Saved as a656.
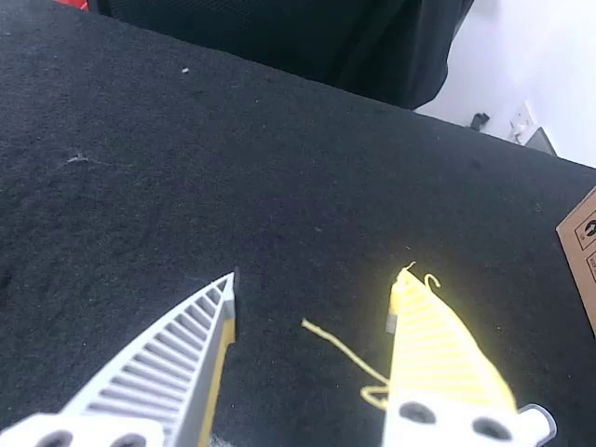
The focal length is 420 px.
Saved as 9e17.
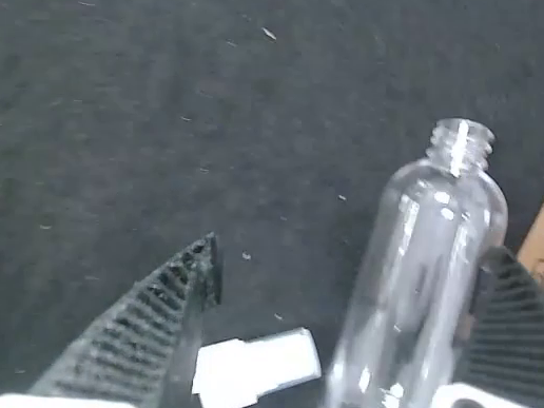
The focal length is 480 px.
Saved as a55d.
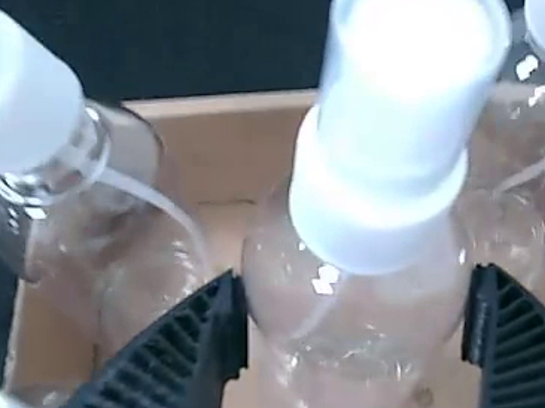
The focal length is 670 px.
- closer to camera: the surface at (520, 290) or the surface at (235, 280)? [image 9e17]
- Going with the surface at (520, 290).
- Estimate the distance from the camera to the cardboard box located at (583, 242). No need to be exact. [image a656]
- It's 341 mm away.
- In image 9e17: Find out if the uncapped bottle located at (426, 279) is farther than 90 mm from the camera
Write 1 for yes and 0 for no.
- 1
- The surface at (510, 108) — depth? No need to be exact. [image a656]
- 1783 mm or so.
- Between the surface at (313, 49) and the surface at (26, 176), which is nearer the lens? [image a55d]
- Pretty sure it's the surface at (26, 176).
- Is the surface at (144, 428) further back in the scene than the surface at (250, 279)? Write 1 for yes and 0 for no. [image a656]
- 0
